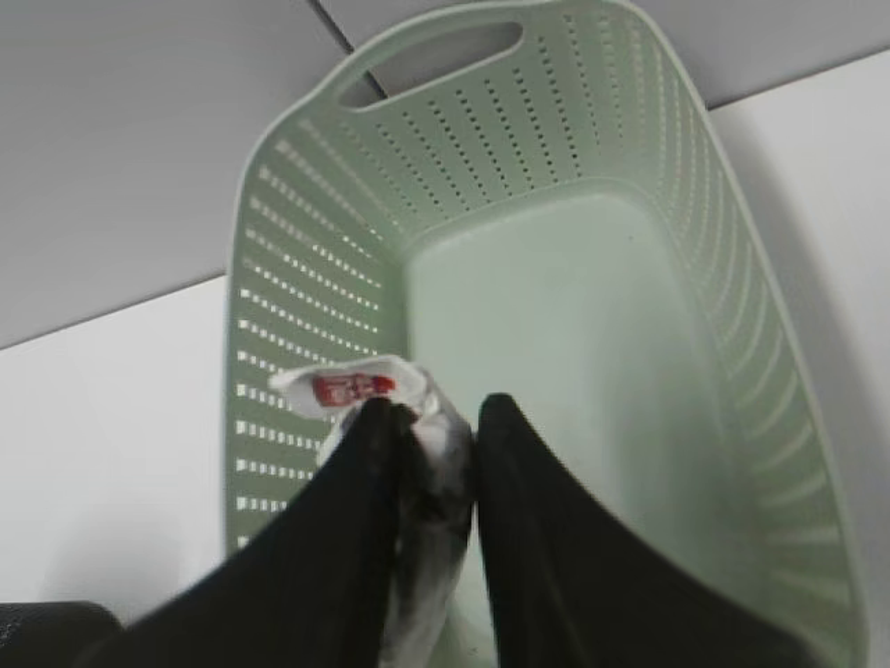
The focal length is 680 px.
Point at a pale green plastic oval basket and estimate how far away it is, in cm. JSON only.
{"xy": [526, 226], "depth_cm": 28.5}
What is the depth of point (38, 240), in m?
0.297
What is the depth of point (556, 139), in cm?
26.2
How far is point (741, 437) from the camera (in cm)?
21.9
